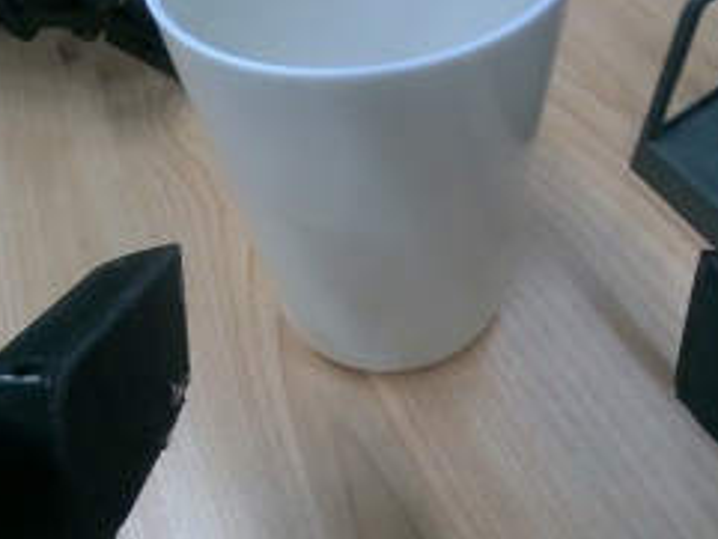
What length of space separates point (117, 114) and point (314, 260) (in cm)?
15.2

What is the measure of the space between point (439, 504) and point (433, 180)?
8.2 centimetres

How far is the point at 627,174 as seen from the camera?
0.671 ft

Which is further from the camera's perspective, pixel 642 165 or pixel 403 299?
pixel 642 165

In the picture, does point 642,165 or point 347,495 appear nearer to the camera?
point 347,495

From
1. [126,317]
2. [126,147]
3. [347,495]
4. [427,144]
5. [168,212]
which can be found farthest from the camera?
[126,147]

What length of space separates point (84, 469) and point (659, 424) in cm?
13.8

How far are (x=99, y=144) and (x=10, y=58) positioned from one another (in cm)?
7.8

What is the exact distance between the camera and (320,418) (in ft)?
0.552

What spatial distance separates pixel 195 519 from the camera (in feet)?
0.512

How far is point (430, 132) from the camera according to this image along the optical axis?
102 mm

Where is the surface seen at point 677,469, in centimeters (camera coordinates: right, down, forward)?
(7.5, 4.7, 15.2)

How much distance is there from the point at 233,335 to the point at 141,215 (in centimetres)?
6.0

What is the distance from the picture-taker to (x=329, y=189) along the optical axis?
4.38 inches

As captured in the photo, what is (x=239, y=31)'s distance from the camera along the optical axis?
0.139 m

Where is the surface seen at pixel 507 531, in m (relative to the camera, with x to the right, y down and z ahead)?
(0.034, 0.060, 0.148)

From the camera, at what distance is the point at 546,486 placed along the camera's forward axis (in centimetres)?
15.3

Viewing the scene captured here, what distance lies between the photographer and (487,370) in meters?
0.171

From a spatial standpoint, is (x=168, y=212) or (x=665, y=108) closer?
(x=665, y=108)

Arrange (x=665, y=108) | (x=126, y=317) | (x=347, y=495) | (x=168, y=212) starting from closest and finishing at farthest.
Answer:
1. (x=126, y=317)
2. (x=347, y=495)
3. (x=665, y=108)
4. (x=168, y=212)

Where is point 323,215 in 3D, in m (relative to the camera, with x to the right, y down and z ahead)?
(-0.006, -0.010, 0.118)

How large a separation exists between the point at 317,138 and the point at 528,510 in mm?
101

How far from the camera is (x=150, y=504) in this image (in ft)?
0.523
